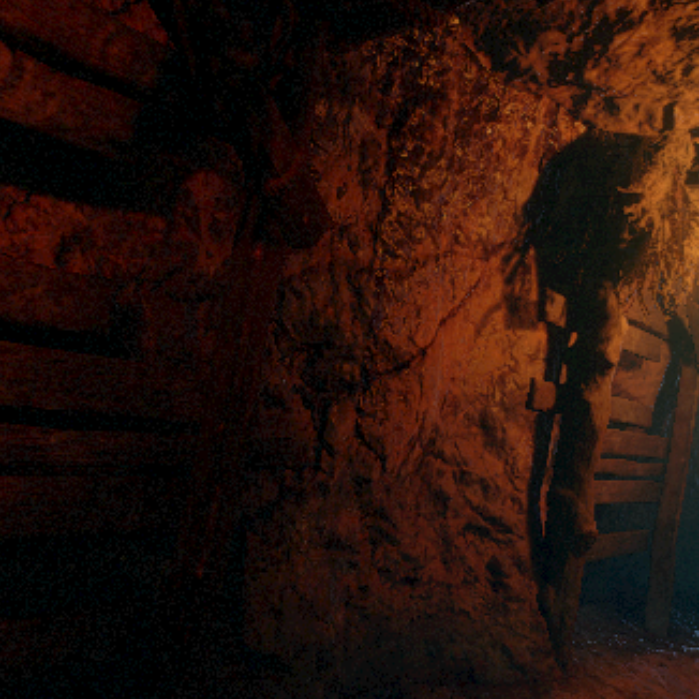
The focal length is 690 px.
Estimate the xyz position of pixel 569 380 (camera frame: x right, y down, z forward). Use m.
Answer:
(1.79, 0.26, 5.69)

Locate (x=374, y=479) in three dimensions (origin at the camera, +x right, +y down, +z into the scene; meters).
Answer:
(0.16, 0.85, 4.52)

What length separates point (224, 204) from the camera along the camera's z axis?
3.38 meters

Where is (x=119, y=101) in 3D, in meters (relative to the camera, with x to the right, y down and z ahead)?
(-0.90, -0.97, 2.65)

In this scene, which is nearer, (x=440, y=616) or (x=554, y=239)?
(x=440, y=616)

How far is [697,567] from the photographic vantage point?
9.79 m

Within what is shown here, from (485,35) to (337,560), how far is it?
3.56 meters

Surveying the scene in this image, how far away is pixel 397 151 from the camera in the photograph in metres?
4.38

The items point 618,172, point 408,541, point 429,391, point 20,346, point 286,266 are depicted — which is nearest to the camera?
point 20,346

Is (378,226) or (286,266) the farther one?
(378,226)

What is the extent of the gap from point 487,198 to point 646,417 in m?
3.44

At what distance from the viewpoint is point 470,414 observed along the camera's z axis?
5365mm

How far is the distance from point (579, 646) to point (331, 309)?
454 centimetres

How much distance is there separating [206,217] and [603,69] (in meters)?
3.02

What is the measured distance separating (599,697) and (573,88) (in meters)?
4.51

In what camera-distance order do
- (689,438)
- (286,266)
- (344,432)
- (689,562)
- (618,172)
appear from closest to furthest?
(286,266), (344,432), (618,172), (689,438), (689,562)

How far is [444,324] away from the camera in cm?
501

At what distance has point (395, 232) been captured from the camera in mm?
4437

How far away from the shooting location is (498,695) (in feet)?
16.8

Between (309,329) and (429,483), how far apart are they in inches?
72.7

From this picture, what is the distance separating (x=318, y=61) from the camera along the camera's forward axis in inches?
120

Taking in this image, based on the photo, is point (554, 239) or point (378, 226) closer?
point (378, 226)

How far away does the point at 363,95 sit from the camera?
4.15 m
